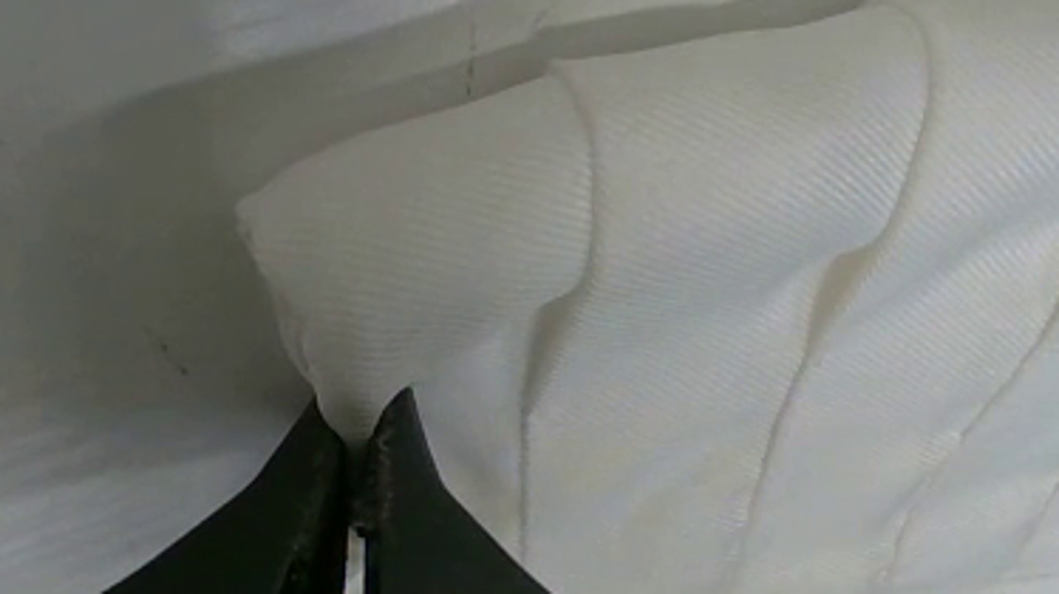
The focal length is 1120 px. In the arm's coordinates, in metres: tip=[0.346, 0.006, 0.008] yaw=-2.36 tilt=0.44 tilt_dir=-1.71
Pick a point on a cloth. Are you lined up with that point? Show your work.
Cloth: pixel (904, 301)
Where the gripper would land: (359, 400)
Error right in the image ≈ 0.077 m
Error up in the image ≈ 0.007 m
Image right, in the arm's axes = (cos(yaw), sin(yaw)) = (cos(-2.36), sin(-2.36)) = (-0.710, -0.704)
Image up, in the arm's axes = (-sin(yaw), cos(yaw)) = (0.704, -0.710)
Move = error right × image right + error up × image up = 0.077 × (-0.710, -0.704) + 0.007 × (0.704, -0.710) = (-0.050, -0.059) m
New position = tip + move = (0.346, 0.006) + (-0.050, -0.059) = (0.296, -0.053) m
Length of the move = √((-0.050)² + (-0.059)²) = 0.077 m
Lined up (within 0.02 m)? 0.077 ≥ 0.02, so no
